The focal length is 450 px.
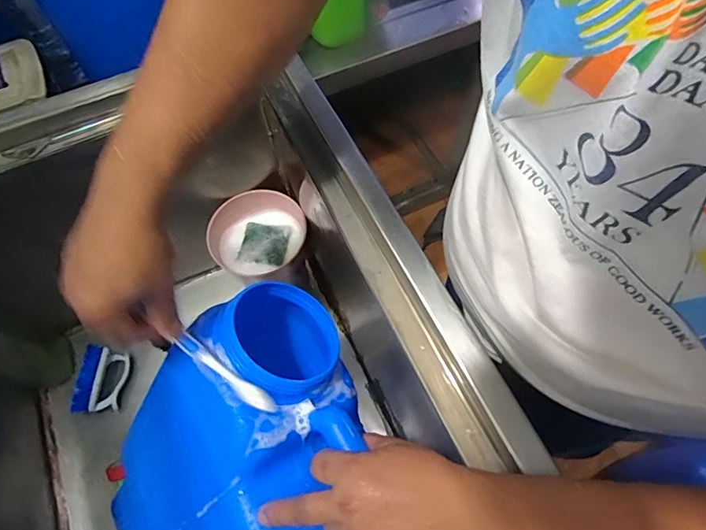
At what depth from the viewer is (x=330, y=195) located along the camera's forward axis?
0.49 metres

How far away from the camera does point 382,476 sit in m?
0.33

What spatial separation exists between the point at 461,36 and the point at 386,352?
2.226 ft

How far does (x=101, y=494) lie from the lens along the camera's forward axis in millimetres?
749

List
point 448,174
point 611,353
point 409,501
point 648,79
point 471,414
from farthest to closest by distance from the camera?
point 448,174, point 471,414, point 409,501, point 611,353, point 648,79

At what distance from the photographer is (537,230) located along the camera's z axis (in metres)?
0.27

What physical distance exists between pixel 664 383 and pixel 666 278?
0.07 m

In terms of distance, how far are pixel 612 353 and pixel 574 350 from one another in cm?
2.2

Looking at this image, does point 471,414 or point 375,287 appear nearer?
point 471,414

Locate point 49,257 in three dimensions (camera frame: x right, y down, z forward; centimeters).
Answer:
(-43.8, -1.1, 65.8)

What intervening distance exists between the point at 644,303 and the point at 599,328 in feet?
0.11

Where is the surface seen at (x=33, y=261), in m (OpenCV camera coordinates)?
(-0.451, -0.005, 0.642)

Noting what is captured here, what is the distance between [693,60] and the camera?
164mm

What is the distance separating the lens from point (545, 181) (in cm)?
26.4

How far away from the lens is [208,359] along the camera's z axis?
1.294 ft

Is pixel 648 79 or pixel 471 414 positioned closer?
pixel 648 79

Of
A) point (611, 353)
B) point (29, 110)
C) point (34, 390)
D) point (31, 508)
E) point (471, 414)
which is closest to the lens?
point (611, 353)

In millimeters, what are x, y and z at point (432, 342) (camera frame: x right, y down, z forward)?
(72, 70, 414)

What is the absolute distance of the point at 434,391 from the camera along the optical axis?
1.300ft

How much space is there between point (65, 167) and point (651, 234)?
604 millimetres

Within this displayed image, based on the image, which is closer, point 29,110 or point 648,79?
point 648,79

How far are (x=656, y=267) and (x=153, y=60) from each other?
31.9 cm

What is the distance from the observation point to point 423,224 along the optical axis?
1473 mm
